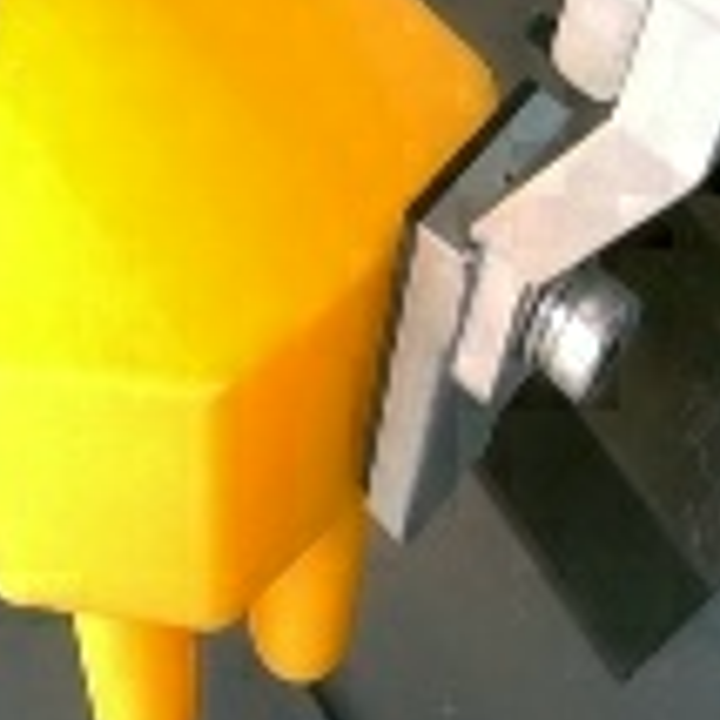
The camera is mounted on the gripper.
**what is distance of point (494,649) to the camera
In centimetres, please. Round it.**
Point (494,649) lies at roughly 42 centimetres from the camera.

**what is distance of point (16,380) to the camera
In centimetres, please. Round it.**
Point (16,380) lies at roughly 10 centimetres from the camera.

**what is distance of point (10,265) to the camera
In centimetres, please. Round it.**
Point (10,265) lies at roughly 10 centimetres from the camera.

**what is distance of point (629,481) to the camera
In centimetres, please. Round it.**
Point (629,481) lies at roughly 39 centimetres from the camera.

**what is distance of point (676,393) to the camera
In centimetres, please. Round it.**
Point (676,393) lies at roughly 38 centimetres from the camera.

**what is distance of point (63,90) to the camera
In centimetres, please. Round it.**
Point (63,90) lies at roughly 11 centimetres from the camera.

